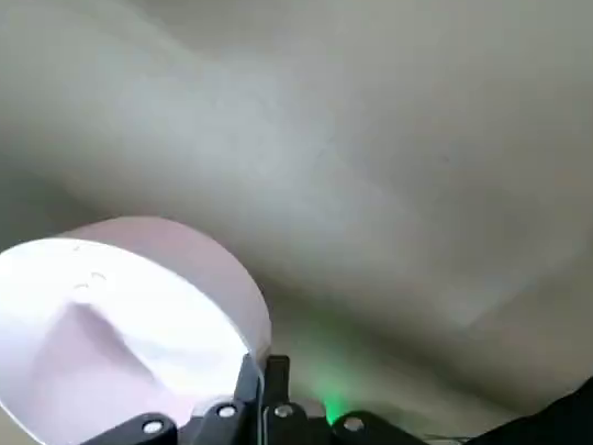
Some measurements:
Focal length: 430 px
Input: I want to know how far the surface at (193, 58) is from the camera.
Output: around 292 millimeters
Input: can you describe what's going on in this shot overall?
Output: a black gripper at the bottom edge is up against a pale pinkish, hollow round container whose inside is brightly lit. there's a small green glow beside the gripper, and the rest is a blurry grey-beige background with soft shadows.
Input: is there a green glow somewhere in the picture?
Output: yes, there's a green glow near the bottom.
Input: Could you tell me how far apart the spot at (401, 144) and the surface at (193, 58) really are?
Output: around 175 millimeters
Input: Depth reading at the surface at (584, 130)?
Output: around 357 millimeters
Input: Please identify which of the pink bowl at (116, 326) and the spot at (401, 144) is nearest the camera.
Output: the pink bowl
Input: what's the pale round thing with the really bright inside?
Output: a bowl or cup
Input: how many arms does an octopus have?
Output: eight
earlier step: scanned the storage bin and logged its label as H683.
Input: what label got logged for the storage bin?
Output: the storage bin's label was logged as H683.
